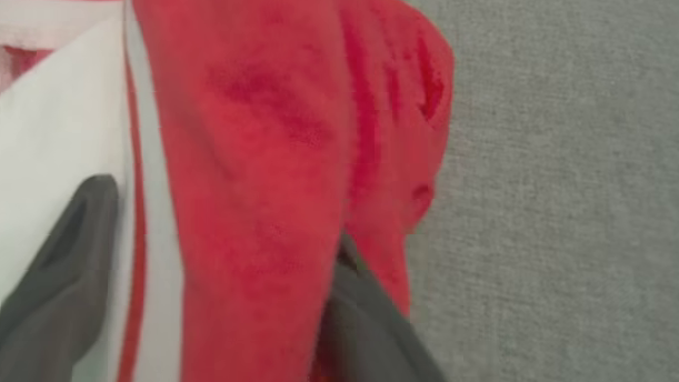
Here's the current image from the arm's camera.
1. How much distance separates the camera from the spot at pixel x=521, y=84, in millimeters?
186 mm
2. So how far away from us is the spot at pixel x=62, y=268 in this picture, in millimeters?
75 mm
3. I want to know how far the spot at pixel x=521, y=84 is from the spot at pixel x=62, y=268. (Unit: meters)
0.154 m
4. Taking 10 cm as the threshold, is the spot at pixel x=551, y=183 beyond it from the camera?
Yes
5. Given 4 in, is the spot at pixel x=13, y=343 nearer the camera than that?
Yes
